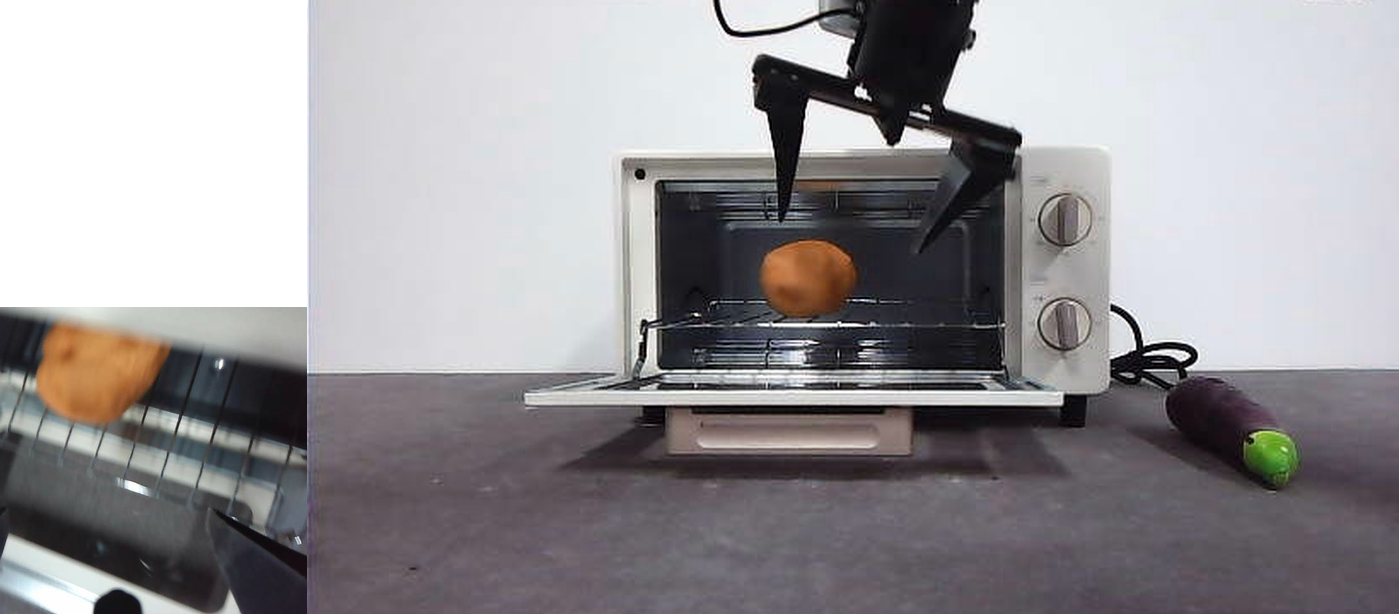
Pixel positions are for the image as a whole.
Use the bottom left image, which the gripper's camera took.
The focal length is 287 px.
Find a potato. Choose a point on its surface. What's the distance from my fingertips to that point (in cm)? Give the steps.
Where the fingertips would meet: pixel (113, 514), depth ≈ 13.4 cm
Potato: pixel (96, 371), depth ≈ 13.9 cm
Forward = object depth - fingertip depth = 13.9 - 13.4 = 0.5 cm
Right of the fingertips ≈ -0.8 cm
Down from the fingertips ≈ -6.8 cm
Distance = sqrt(forward^2 + right^2 + down^2) = sqrt(0.5^2 + (-0.8)^2 + (-6.8)^2) = 6.9 cm
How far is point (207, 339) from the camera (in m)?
0.07
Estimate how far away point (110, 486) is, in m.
0.27
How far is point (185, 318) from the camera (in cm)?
6.3
